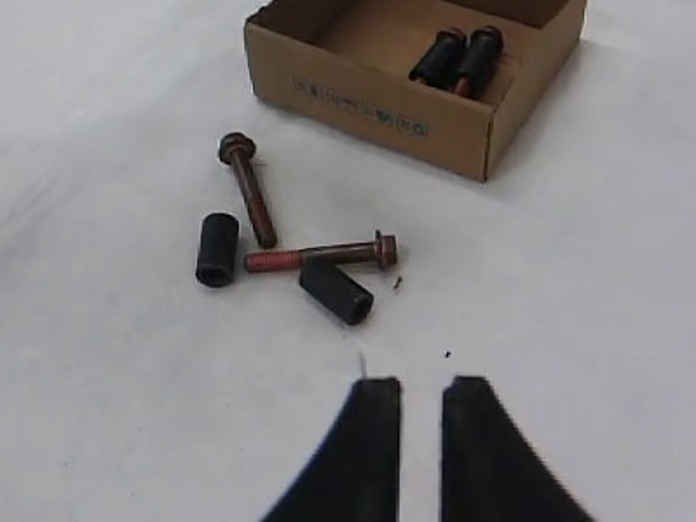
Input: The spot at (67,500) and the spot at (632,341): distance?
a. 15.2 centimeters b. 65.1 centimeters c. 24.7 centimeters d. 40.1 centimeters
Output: c.
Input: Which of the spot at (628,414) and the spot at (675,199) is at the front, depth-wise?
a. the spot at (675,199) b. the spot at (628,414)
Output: b.
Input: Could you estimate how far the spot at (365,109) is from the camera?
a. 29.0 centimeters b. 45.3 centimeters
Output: b.
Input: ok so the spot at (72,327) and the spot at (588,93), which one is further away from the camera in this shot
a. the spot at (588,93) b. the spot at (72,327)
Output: a.
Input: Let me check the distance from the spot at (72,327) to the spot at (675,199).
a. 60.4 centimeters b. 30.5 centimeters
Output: b.
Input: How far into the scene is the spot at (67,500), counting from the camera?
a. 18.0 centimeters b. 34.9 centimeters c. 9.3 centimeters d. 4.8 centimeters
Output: b.
